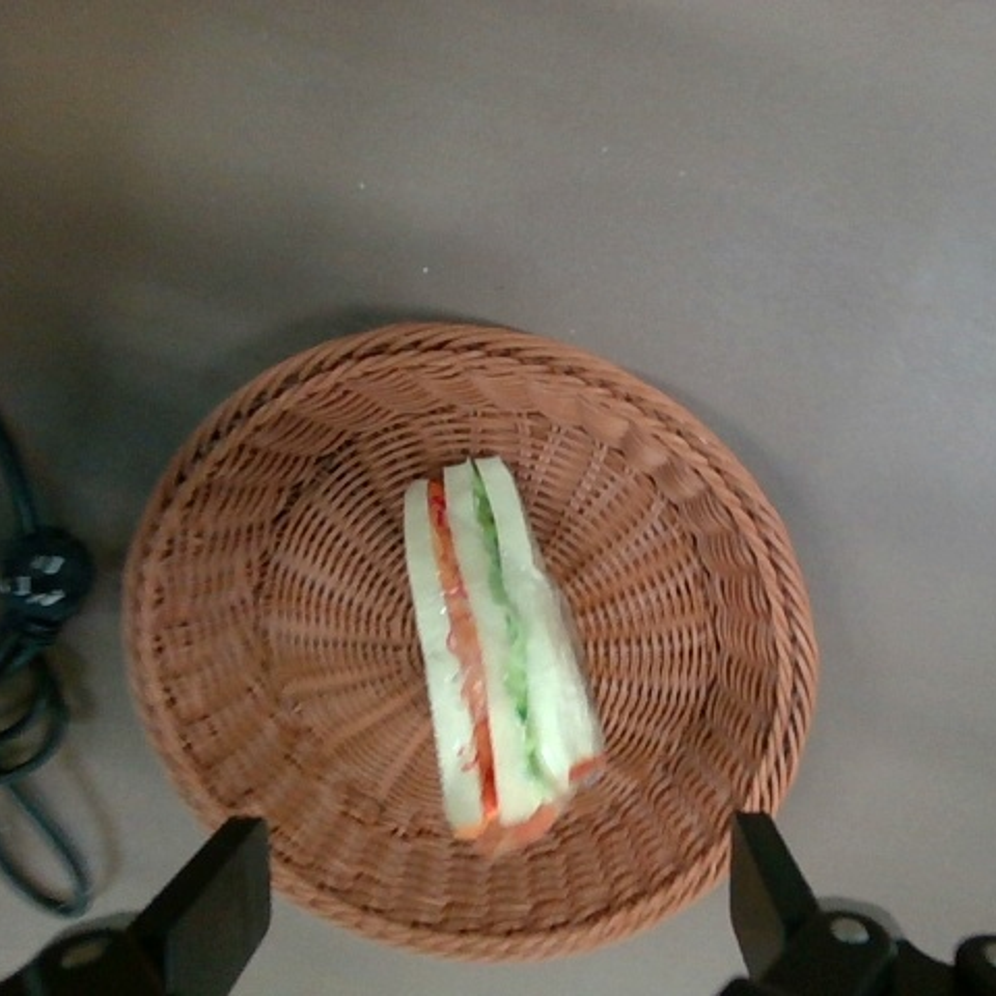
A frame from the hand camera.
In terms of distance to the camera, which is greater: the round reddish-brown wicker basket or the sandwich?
round reddish-brown wicker basket

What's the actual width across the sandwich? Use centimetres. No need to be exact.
6

